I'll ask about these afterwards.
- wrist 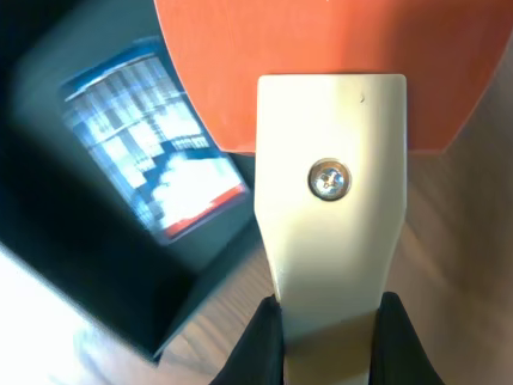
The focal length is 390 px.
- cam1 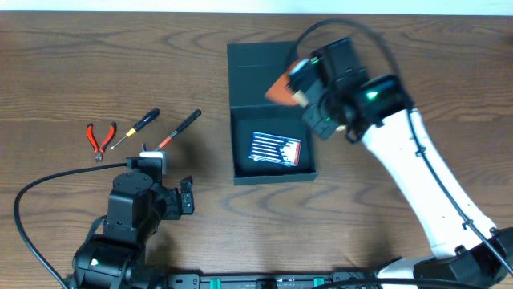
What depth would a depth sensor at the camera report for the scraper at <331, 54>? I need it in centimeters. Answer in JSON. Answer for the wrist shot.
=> {"result_cm": 8.3}
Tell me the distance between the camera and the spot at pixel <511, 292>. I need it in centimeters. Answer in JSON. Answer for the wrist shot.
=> {"result_cm": 34.7}
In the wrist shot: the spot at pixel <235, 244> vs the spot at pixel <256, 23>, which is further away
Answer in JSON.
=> {"result": "spot at pixel <235, 244>"}
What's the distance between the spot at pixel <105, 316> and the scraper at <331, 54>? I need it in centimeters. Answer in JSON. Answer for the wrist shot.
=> {"result_cm": 21.8}
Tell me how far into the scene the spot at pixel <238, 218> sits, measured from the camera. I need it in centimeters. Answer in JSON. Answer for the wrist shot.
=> {"result_cm": 30.5}
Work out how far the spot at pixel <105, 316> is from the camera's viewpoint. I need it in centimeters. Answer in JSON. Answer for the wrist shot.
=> {"result_cm": 24.3}
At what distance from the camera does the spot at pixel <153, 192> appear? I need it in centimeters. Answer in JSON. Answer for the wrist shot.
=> {"result_cm": 29.4}
